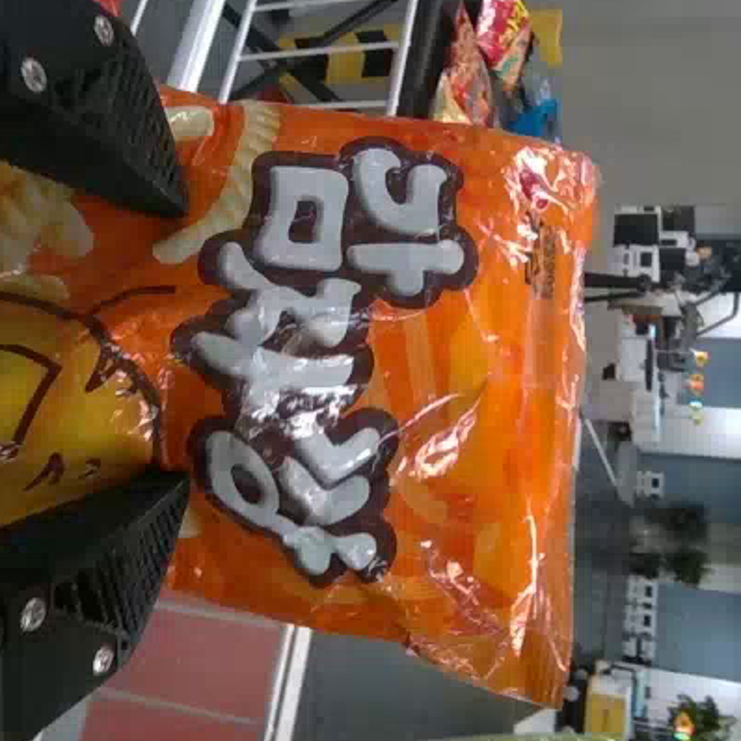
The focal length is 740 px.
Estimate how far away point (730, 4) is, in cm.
164.1
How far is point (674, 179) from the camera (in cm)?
215.8
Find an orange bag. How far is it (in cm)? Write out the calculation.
Location: (464, 399)
Endpoints: (188, 595), (249, 101)
Size in pixels = sqrt((249 - 188)^2 + (595 - 101)^2) = 498 px
True size: about 11.9 cm
Depth = focal length * true size / size in pixels = 740 * 11.9 / 498 = 17.7 cm
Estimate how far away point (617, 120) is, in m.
1.999
